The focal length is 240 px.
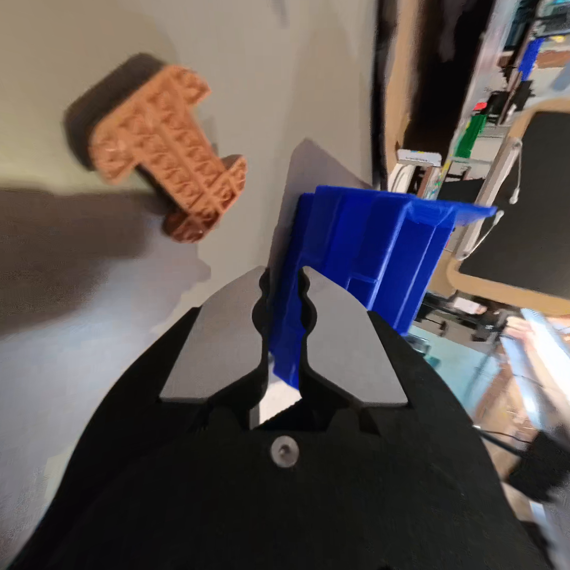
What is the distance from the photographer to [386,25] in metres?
0.231

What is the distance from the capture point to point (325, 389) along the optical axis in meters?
0.068

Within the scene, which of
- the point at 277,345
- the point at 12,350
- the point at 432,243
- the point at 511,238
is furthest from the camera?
the point at 511,238

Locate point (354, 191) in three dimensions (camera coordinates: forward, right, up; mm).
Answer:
(192, 56, 75)

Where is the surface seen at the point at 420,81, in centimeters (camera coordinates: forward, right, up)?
(37.5, 21.3, 31.9)

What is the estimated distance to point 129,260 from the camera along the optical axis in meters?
0.133

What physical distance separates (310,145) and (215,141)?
109 mm

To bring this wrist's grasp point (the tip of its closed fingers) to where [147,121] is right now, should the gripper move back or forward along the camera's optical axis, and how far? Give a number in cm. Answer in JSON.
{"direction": "back", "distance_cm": 4.6}

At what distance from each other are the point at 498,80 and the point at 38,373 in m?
5.133

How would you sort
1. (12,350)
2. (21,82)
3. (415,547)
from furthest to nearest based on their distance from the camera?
(12,350) > (21,82) > (415,547)

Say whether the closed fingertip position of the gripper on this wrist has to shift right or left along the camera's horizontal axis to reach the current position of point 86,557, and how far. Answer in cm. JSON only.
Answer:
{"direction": "left", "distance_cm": 3.0}

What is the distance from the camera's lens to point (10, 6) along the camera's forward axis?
0.076 m

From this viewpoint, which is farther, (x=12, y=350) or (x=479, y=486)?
(x=12, y=350)

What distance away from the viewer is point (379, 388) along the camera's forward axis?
0.067 metres

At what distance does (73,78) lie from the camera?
0.093 m

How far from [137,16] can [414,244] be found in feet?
1.407

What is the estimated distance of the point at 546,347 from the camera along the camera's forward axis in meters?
4.017

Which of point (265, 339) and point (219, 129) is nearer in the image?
point (219, 129)

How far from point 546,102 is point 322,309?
58.5 centimetres

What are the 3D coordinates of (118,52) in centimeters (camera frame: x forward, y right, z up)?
(10.0, -7.0, 9.7)

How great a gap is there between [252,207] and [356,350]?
0.495 feet

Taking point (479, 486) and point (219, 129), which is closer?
point (479, 486)

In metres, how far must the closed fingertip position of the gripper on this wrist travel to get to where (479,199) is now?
0.501

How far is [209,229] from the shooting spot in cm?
13.9

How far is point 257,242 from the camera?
0.703 ft

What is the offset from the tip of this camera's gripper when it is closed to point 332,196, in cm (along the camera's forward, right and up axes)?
(5.7, 4.0, 6.6)

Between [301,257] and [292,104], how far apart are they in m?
0.122
